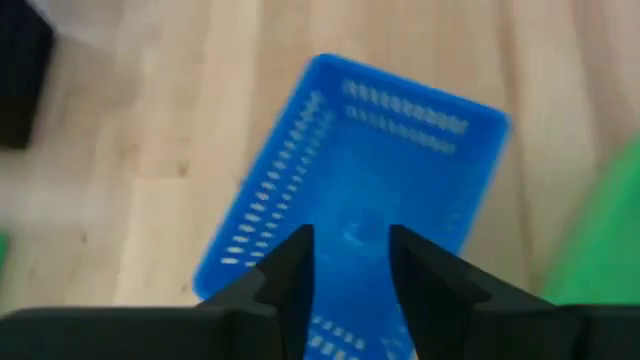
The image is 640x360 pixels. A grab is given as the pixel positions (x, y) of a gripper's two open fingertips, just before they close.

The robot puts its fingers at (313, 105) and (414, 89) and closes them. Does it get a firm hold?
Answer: No

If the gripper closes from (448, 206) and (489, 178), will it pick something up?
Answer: No

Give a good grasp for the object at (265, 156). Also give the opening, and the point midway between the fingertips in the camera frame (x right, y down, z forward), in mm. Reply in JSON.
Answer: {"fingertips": [[262, 126], [337, 155]], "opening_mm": 56, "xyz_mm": [-16, -28, 213]}

